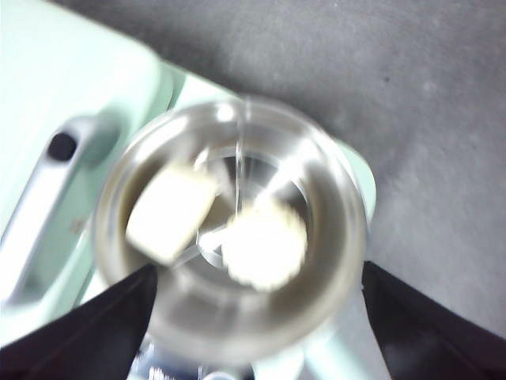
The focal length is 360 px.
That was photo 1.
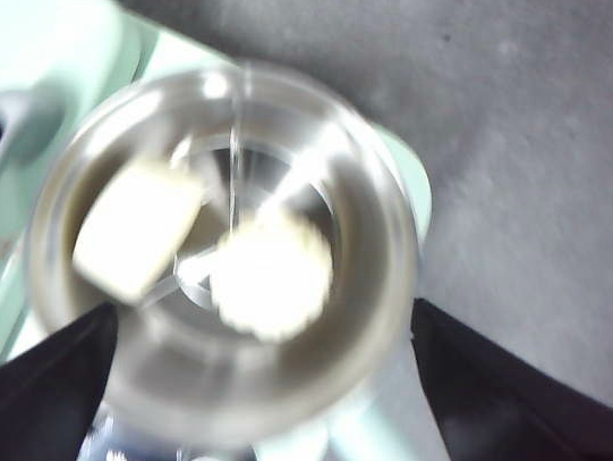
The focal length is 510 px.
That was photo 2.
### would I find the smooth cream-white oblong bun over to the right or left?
left

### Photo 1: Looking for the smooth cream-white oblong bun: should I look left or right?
left

